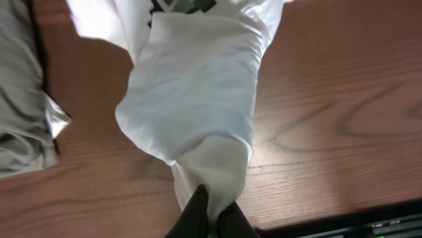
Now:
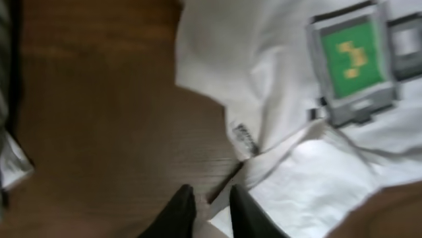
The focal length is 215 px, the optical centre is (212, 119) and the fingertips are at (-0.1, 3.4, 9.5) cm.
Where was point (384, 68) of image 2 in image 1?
out of view
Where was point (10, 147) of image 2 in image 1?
[50, 104]
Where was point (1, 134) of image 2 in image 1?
[42, 93]
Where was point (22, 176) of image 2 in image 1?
[64, 125]
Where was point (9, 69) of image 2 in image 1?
[32, 36]
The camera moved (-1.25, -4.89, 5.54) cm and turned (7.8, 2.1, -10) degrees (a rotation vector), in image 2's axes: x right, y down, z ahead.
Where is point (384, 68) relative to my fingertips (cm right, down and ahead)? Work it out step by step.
In image 1: out of view, so can't triangulate
Depth by eye ≈ 20.4 cm
Right of the camera ≈ 16.6 cm
Down from the camera ≈ -4.9 cm
Offset = (right, down, depth) − fingertips = (16.6, -4.9, 20.4) − (-0.1, 3.4, 9.5) = (16.7, -8.3, 10.9) cm
If I closed now, would that point be between the fingertips? no
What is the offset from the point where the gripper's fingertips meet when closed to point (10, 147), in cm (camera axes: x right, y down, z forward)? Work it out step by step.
In image 1: (50, 104)
Lens distortion: small
Corrected for the turn = (50, 104) rotated by (-7.8, -2.1, 10) degrees = (42, 104)
Shift in y = 104 − 147 = -43 px
Pixels from centre = 104 − 119 = -15 px
Depth = (focal length × move down − pixels from centre × move ahead) / shift = (215 × (-4.89) − (-15) × 5.54) / (-43) = (-1051.35 − (-83.1)) / (-43) = -968.25 / (-43) = 22.5 cm
Right of the camera ≈ -21.5 cm
Down from the camera ≈ 2.9 cm
Offset = (right, down, depth) − fingertips = (-21.5, 2.9, 22.5) − (-0.1, 3.4, 9.5) = (-21.4, -0.5, 13.0) cm
If I closed now, would that point be between the fingertips? no
